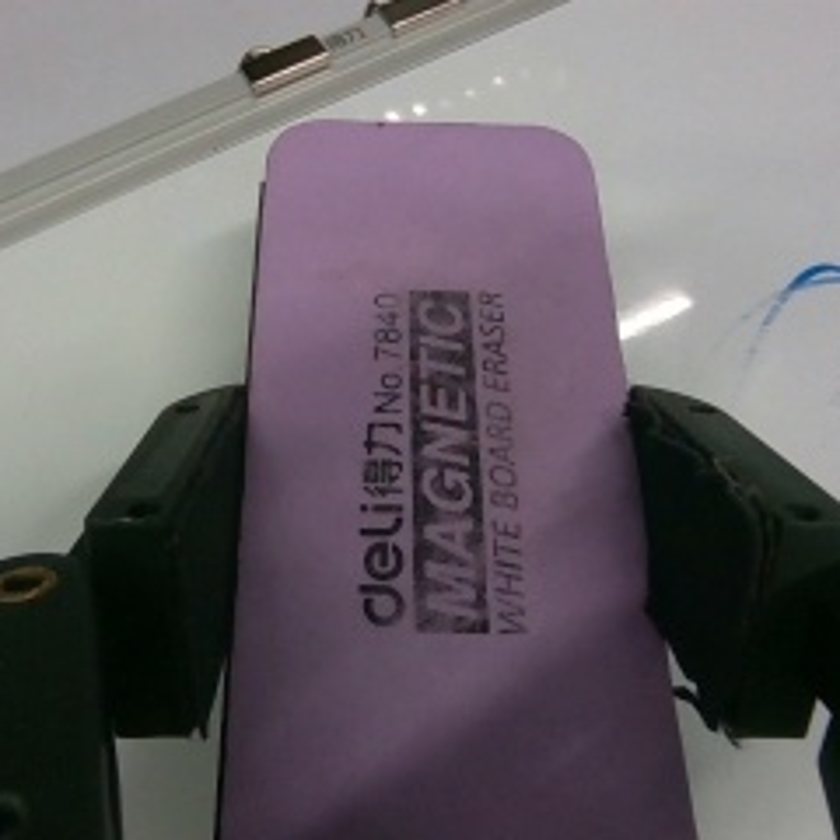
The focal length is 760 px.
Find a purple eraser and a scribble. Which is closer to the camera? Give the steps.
Purple eraser: pixel (449, 712), depth ≈ 7.8 cm
Scribble: pixel (824, 274), depth ≈ 13.9 cm
Depths: 7.8 < 13.9
Answer: purple eraser
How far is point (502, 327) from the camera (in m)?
0.096
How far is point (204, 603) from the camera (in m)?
0.075
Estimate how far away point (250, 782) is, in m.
0.075
